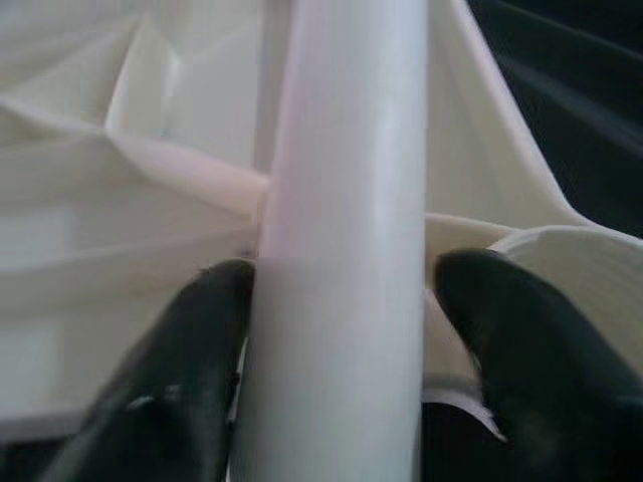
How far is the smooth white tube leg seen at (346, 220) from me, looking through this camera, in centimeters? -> The camera is 8.1 cm from the smooth white tube leg seen at (346, 220).
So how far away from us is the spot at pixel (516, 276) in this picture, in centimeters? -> I'd estimate 8.0 cm.
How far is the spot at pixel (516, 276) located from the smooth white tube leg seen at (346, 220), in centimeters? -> 3.6 cm or so.
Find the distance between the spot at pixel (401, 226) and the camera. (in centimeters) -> Looks like 8.3 cm.
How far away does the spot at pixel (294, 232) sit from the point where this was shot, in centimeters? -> Approximately 8.4 cm.
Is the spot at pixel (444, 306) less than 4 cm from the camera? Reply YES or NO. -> NO
